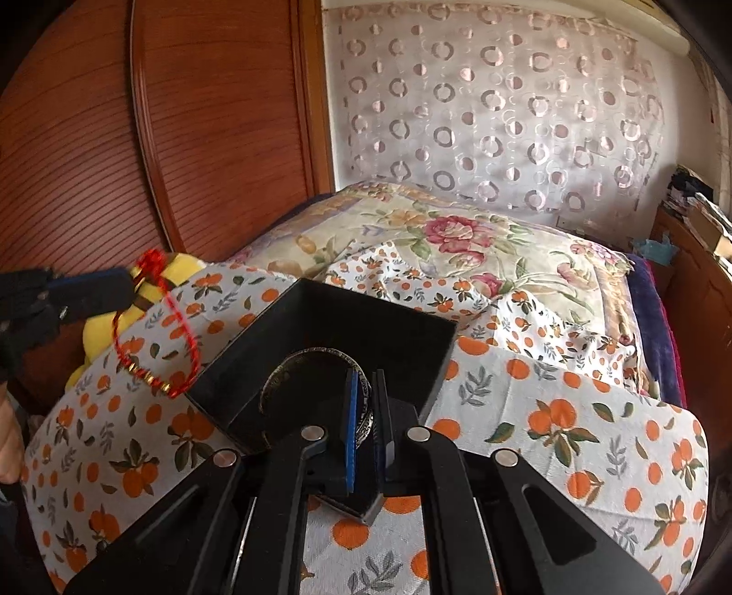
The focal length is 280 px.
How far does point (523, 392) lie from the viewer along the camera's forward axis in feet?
0.614

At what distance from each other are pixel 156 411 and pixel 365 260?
0.666 meters

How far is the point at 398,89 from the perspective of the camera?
4.923 feet

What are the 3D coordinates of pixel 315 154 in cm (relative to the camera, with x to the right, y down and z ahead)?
(-22.8, -72.9, 117.1)

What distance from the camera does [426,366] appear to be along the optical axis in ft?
0.632

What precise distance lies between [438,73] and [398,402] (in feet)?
6.658

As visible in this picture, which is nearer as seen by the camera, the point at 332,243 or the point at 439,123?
the point at 332,243

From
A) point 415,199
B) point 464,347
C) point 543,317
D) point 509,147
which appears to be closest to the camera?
point 464,347

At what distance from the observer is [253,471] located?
0.226 feet

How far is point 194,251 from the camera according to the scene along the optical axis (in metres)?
0.800

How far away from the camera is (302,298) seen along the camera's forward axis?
22.1cm

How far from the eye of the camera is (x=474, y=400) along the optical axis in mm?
189

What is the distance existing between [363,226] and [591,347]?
0.826 metres

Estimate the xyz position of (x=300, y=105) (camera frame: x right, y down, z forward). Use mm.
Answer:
(-272, -872, 953)

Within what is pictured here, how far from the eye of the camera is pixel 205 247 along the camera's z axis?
32.90 inches

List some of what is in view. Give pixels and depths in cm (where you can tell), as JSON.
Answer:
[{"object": "orange-print cloth", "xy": [572, 435], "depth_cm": 15.1}, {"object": "silver bangle", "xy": [316, 355]}, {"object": "wooden wardrobe door", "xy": [160, 128], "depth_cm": 52.4}, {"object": "black open box", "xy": [330, 330], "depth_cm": 22.5}]

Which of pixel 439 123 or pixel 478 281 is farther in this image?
pixel 439 123

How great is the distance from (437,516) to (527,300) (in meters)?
0.554
